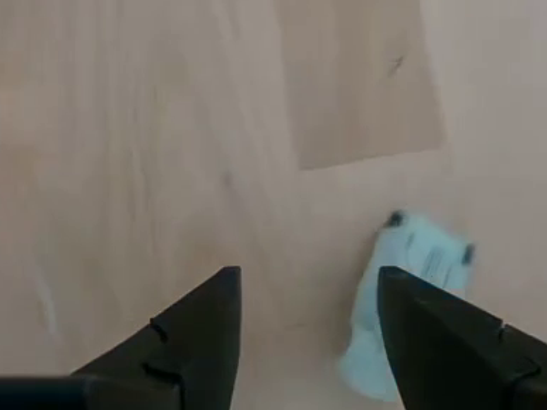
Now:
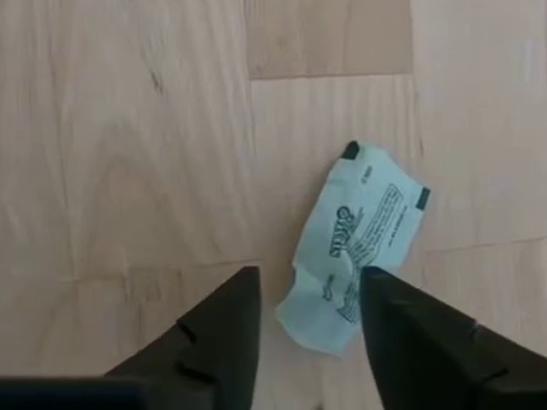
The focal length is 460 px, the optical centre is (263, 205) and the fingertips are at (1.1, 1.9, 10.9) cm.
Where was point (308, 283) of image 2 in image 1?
[363, 338]
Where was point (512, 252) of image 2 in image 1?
out of view
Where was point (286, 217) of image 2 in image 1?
[340, 281]
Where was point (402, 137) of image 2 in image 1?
[440, 205]
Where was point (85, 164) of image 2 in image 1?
[173, 251]
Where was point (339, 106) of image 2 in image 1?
[380, 183]
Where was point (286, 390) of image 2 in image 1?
out of view
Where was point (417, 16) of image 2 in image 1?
[443, 99]
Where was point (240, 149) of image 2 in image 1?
[297, 227]
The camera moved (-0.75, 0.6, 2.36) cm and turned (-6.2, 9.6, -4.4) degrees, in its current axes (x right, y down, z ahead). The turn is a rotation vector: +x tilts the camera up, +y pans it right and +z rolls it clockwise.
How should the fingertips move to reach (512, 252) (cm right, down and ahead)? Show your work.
In image 1: out of view, so can't triangulate
Estimated depth ≈ 14.4 cm
Right of the camera = (x - centre x) * depth / focal length = (512 - 263) * 14.4 / 460 = 7.8 cm
Down from the camera = (y - centre y) * depth / focal length = (252 - 205) * 14.4 / 460 = 1.5 cm
From the fingertips = (right, down, depth) - fingertips = (7.8, 1.5, 14.4) - (1.1, 1.9, 10.9) = (6.7, -0.4, 3.5) cm
Between the fingers? no
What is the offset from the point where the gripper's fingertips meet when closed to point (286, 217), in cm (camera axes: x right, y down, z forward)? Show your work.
In image 1: (340, 281)
Lens distortion: small
With the camera's turn undone = (340, 281) rotated by (6.2, -9.6, 4.4) degrees = (258, 232)
Shift in x = 258 - 286 = -28 px
Pixels from centre = 258 - 263 = -5 px
Depth = (focal length * move right - pixels from centre * move ahead) / shift = (460 * (-0.75) - (-5) * 2.36) / (-28) = (-345 - (-11.8)) / (-28) = -333.2 / (-28) = 11.9 cm
Right of the camera = (x - centre x) * depth / focal length = (286 - 263) * 11.9 / 460 = 0.6 cm
Down from the camera = (y - centre y) * depth / focal length = (217 - 205) * 11.9 / 460 = 0.3 cm
From the fingertips = (right, down, depth) - fingertips = (0.6, 0.3, 11.9) - (1.1, 1.9, 10.9) = (-0.5, -1.6, 1.0) cm
Between the fingers? maybe
